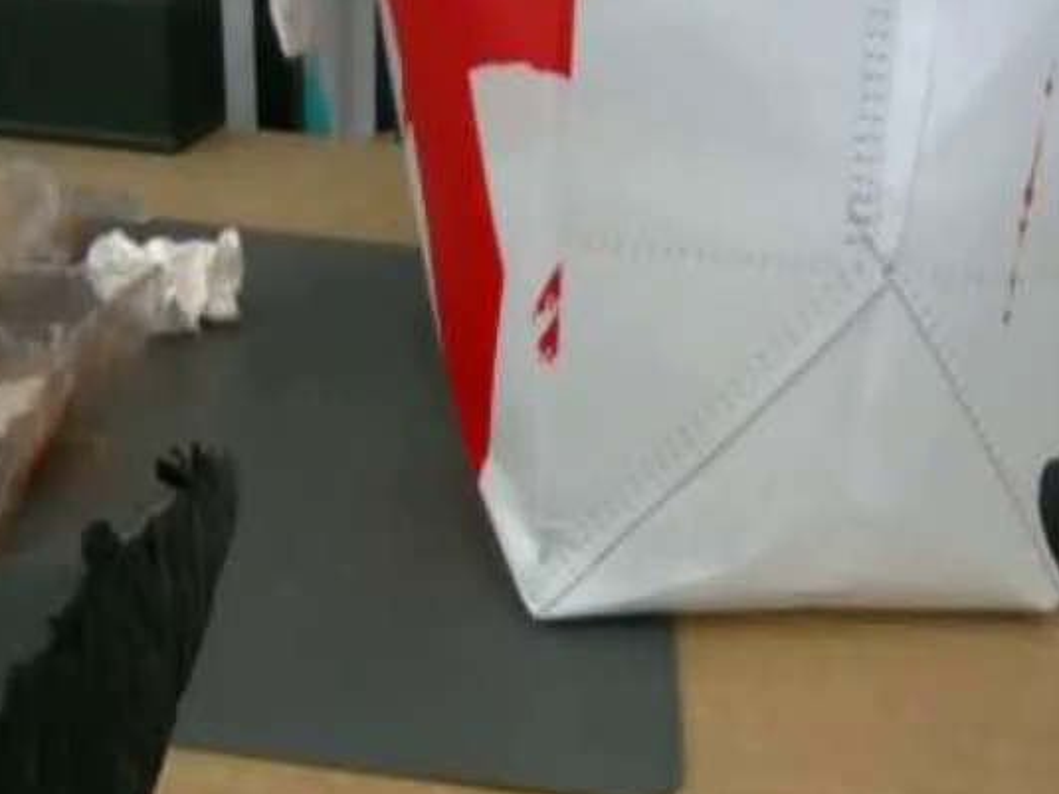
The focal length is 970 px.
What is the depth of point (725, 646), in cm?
32.2
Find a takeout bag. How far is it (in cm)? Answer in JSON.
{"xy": [796, 167], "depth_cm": 28.3}
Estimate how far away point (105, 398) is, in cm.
40.8
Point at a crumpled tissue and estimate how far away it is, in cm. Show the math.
Location: (169, 274)
Edge pixels: (90, 282), (242, 282)
Size in pixels = 242 - 90 = 152 px
Physical size: about 7.1 cm
Depth = focal length * physical size / size in pixels = 970 * 7.1 / 152 = 45.3 cm
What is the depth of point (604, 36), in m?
0.271
